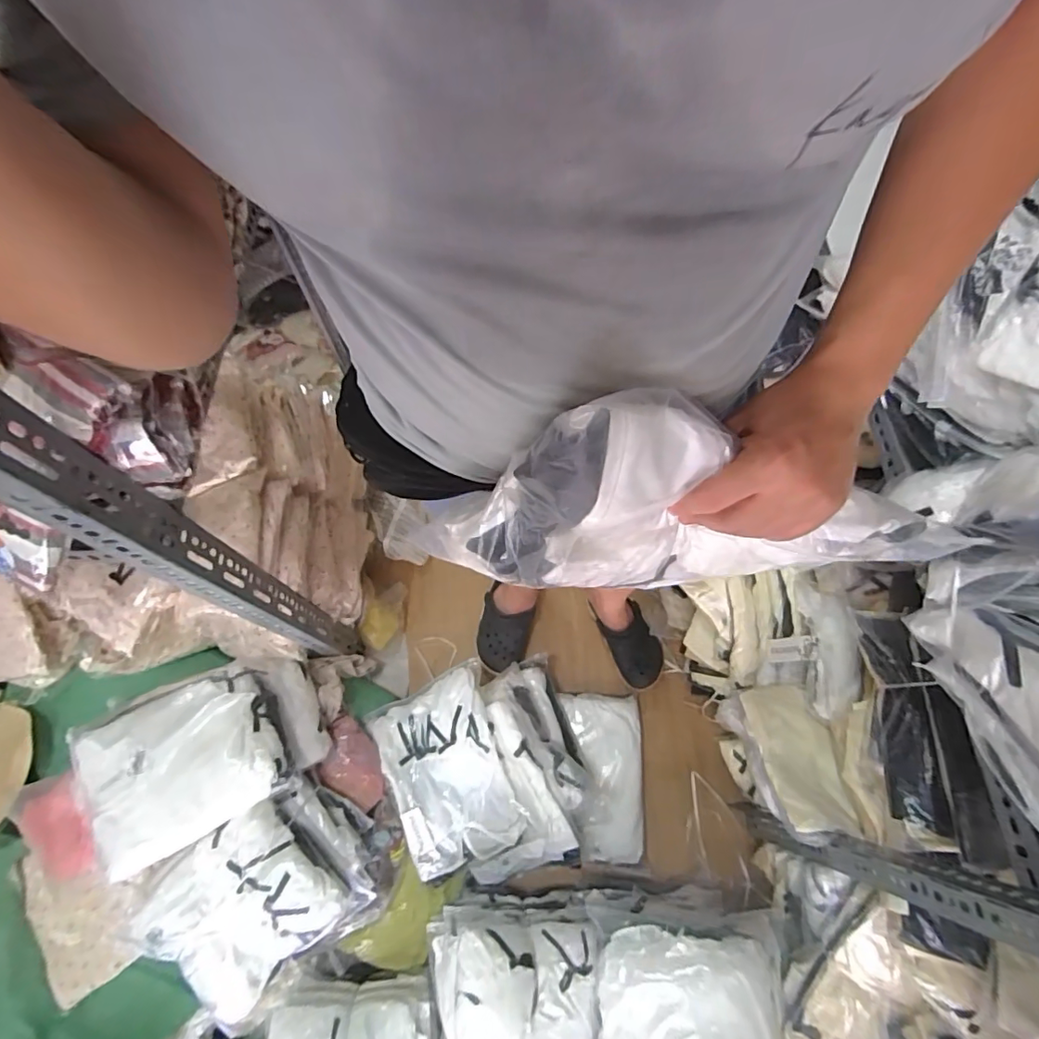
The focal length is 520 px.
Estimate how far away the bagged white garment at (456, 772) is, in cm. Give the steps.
Edge pixels: (428, 685), (487, 858)
Actual size ~ 34.7 cm
Size in pixels = sqrt((487 - 428)**2 + (858 - 685)**2) = 183 px
Distance = focal length * actual size / size in pixels = 520 * 34.7 / 183 = 98.6 cm
